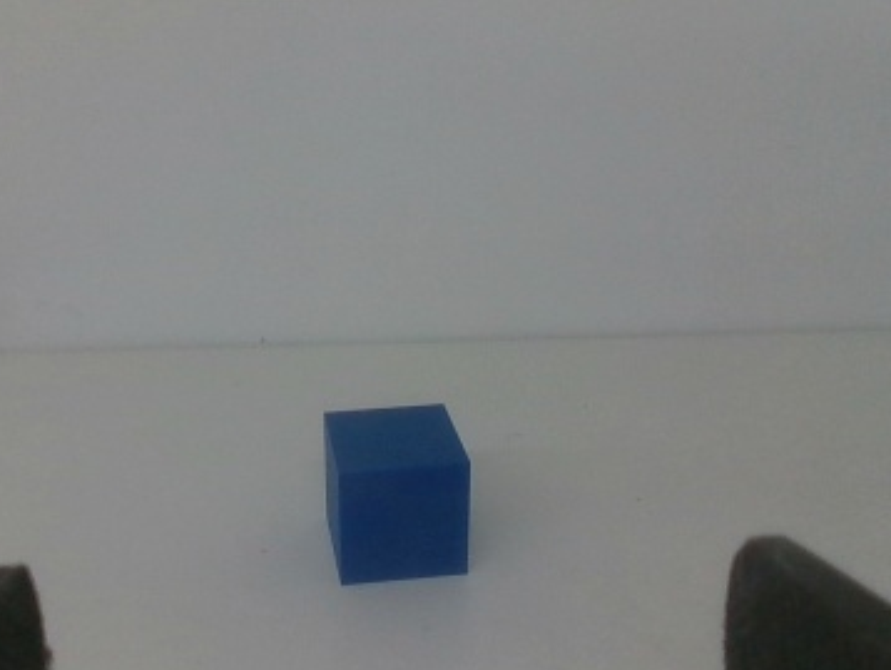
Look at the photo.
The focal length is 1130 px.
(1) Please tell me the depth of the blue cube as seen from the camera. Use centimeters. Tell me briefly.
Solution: Roughly 45 cm from the viewpoint.
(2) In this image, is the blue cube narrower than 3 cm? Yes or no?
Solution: No
